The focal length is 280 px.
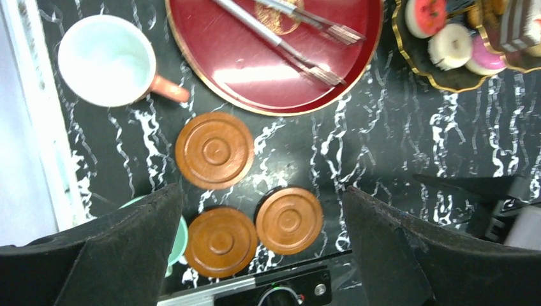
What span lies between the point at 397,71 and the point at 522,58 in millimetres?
153

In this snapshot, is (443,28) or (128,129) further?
(443,28)

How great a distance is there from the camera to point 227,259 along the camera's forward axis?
0.41 meters

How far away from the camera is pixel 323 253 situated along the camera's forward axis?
1.530ft

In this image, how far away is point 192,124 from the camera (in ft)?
1.22

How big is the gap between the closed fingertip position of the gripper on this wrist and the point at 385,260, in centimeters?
7.2

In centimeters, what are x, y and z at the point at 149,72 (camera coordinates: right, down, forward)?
(-11.3, -8.1, 26.8)

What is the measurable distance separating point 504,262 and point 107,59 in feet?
1.24

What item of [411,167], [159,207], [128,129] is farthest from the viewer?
[411,167]

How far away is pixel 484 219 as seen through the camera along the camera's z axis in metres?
0.29

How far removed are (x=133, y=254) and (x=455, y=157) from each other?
0.57 metres

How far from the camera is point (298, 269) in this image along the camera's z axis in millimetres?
462

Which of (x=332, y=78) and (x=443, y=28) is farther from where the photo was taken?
(x=443, y=28)

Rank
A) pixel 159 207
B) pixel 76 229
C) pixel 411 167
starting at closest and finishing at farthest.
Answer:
pixel 76 229 < pixel 159 207 < pixel 411 167

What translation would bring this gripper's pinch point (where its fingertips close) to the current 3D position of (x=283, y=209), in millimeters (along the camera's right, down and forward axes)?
(30, 66, 278)

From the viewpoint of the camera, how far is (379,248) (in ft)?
0.33

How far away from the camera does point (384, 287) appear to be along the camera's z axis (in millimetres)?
97

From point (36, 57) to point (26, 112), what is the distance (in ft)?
0.24

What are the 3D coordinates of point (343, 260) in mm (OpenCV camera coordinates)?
(137, 184, 482)

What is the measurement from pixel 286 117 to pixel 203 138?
0.12 meters

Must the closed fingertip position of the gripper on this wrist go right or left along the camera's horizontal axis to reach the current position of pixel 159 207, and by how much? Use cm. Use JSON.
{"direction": "left", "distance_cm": 4.3}

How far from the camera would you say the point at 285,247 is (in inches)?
17.13

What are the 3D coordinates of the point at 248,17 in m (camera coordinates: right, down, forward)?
(-0.022, -0.179, 0.356)

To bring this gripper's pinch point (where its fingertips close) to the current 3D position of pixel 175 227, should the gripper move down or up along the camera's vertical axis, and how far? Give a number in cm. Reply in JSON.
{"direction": "down", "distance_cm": 1.9}

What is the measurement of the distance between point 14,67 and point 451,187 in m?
0.55

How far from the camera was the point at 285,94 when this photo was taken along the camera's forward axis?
0.41 meters

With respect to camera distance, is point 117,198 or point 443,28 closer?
point 117,198
